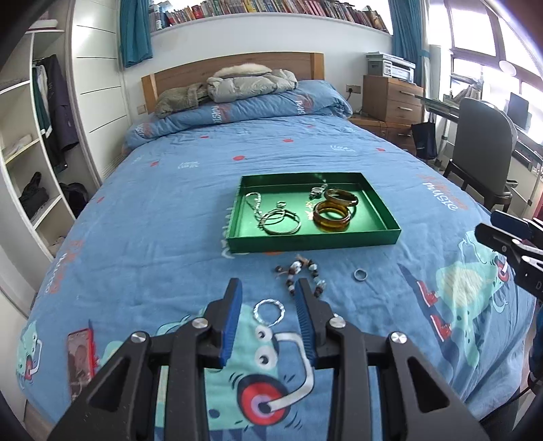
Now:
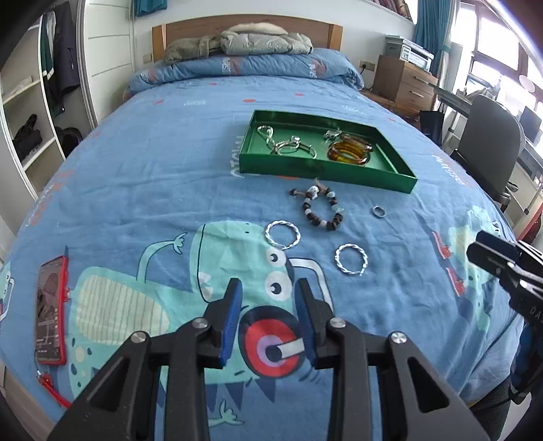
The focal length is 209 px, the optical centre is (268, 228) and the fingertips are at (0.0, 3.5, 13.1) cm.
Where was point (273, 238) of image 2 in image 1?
[261, 316]
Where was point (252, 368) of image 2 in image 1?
[248, 418]
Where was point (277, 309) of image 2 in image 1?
[265, 376]
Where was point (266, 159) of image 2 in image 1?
[253, 240]
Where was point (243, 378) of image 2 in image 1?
[241, 425]
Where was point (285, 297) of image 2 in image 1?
[272, 366]
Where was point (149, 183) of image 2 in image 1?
[153, 265]
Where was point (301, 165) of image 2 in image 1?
[285, 239]
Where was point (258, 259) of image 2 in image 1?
[248, 336]
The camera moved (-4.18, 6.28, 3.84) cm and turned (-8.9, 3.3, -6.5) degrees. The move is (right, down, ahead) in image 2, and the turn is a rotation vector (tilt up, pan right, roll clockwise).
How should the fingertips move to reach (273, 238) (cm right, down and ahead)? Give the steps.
Match in image 1: (261, 316)
Lens distortion: too large to triangulate
Depth by eye: about 23.5 cm
Right of the camera = (x - centre x) * depth / focal length = (273 - 268) * 23.5 / 209 = 0.6 cm
Down from the camera = (y - centre y) * depth / focal length = (238 - 228) * 23.5 / 209 = 1.1 cm
Offset = (right, down, depth) - fingertips = (0.6, 1.1, 23.5) - (0.0, 3.5, 13.1) = (0.6, -2.4, 10.4) cm
Would the fingertips close on that exact spot? no
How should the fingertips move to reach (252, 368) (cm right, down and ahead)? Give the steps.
Match in image 1: (248, 418)
Lens distortion: too large to triangulate
Depth by eye: about 15.2 cm
Right of the camera: about -1.4 cm
Down from the camera: about 12.2 cm
Offset = (right, down, depth) - fingertips = (-1.4, 12.2, 15.2) - (0.0, 3.5, 13.1) = (-1.4, 8.7, 2.1) cm
Would the fingertips close on that exact spot? no
